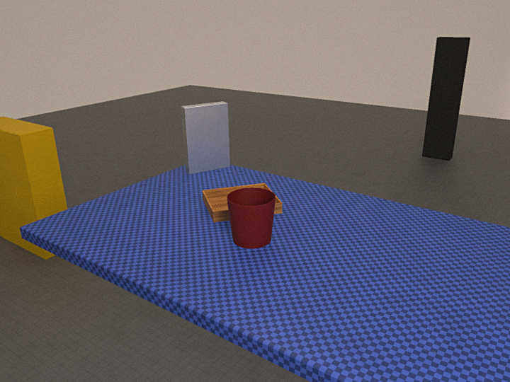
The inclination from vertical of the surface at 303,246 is 90 degrees.
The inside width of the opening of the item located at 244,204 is 9.5 centimeters.
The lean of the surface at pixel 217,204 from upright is 90 degrees.
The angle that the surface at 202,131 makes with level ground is 90 degrees.
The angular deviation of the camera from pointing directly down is 68 degrees.
